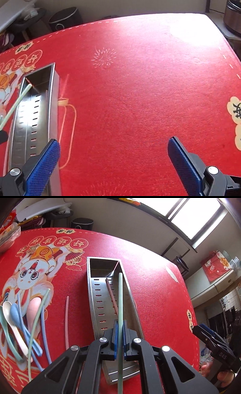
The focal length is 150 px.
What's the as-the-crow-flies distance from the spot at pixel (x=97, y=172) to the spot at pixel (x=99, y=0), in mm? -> 1171 mm.
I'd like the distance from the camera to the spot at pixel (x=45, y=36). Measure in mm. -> 484 mm.
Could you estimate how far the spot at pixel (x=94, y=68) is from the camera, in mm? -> 326 mm.
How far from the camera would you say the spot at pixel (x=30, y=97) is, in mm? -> 306 mm.
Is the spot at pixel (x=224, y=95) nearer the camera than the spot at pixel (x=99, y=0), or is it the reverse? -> The spot at pixel (x=224, y=95).
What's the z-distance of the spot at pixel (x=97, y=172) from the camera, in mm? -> 202 mm.
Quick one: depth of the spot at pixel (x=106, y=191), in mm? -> 184 mm.
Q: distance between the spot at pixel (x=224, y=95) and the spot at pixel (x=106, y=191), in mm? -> 261 mm.
